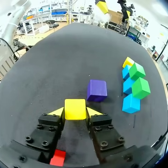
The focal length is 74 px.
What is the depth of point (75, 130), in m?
0.105
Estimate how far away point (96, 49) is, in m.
0.235
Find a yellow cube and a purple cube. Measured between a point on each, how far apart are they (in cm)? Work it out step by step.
Yellow cube: at (75, 108), depth ≈ 9.9 cm
Purple cube: at (97, 90), depth ≈ 11.6 cm
Gap in the image plane ≈ 4.1 cm
Depth gap = 11.6 - 9.9 = 1.7 cm
Total distance = √(gap in the image plane² + depth gap²) = √(4.1² + 1.7²) = 4.4 cm
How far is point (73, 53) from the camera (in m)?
0.210
